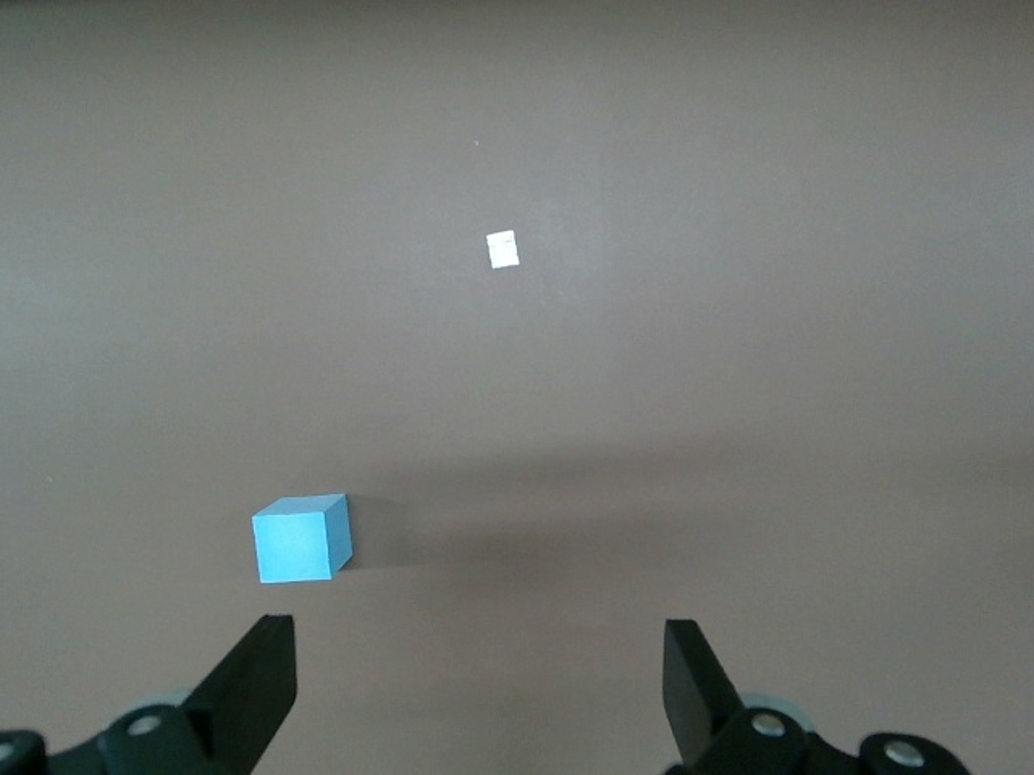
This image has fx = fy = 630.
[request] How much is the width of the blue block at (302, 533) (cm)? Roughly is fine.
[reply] Maybe 8 cm.
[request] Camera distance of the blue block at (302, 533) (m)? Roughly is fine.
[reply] Maybe 0.52 m.
